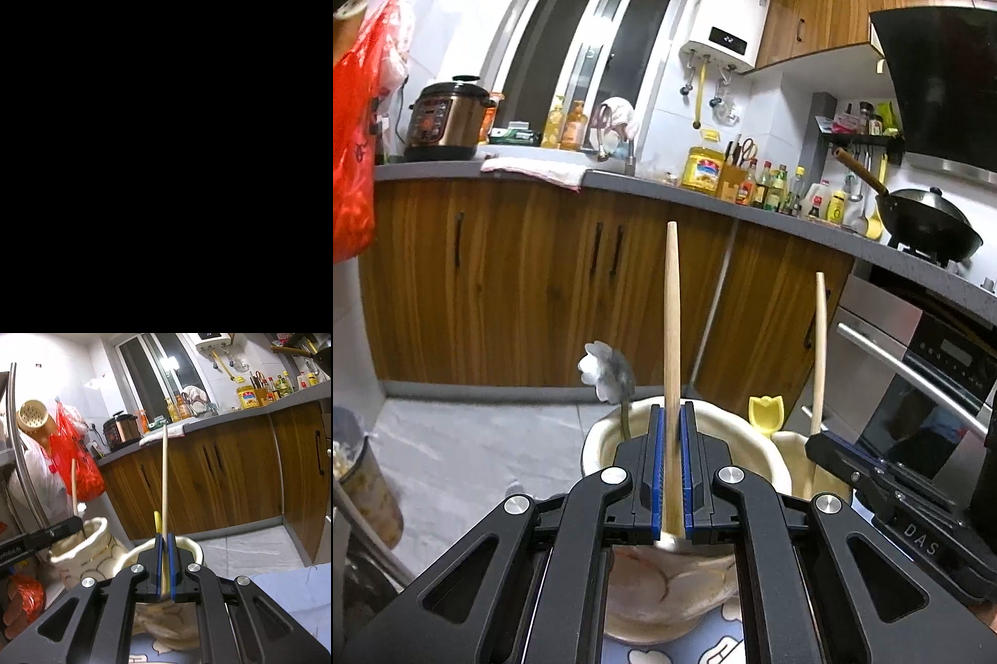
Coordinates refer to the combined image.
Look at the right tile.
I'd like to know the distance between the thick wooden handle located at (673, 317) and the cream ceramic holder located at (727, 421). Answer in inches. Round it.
2
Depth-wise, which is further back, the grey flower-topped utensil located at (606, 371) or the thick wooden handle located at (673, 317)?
thick wooden handle
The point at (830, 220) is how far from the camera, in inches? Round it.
46
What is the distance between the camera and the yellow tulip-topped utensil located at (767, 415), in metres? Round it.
0.19
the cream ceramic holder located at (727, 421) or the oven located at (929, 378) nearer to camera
cream ceramic holder
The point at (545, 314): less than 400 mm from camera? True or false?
false
